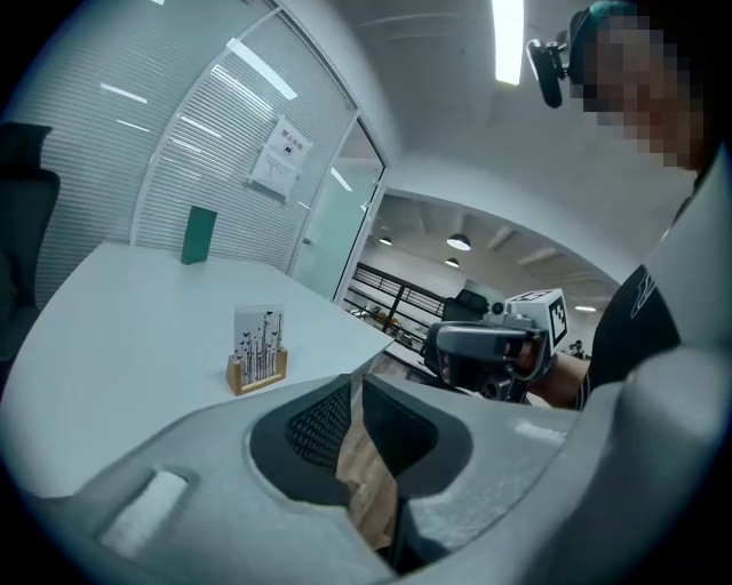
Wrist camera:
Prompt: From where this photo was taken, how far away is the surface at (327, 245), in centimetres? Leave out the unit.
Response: 197.3

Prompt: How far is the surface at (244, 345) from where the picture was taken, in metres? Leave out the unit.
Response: 0.234

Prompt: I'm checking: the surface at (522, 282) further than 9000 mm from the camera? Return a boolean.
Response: False

